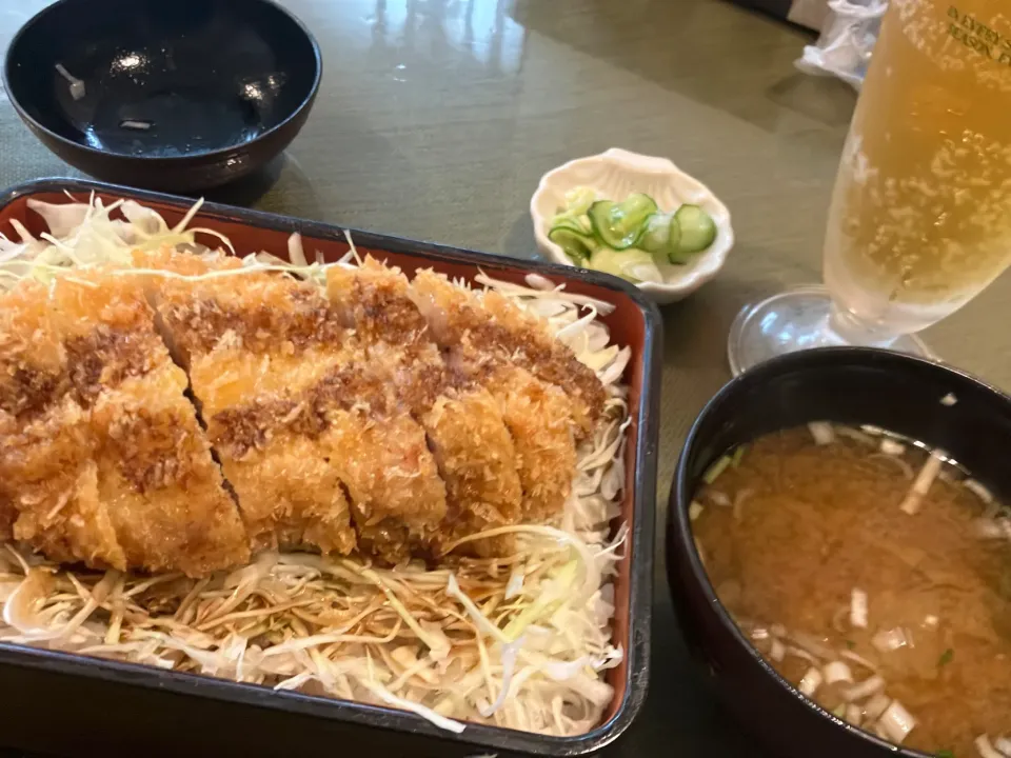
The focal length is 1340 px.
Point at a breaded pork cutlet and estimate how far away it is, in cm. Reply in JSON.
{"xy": [298, 414], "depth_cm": 38.3}
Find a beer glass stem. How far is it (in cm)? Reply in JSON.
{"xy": [855, 331], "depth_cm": 48.6}
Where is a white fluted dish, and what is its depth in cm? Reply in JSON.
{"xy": [622, 183], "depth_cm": 54.2}
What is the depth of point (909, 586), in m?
0.391
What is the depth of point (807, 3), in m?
0.639
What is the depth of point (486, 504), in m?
0.398
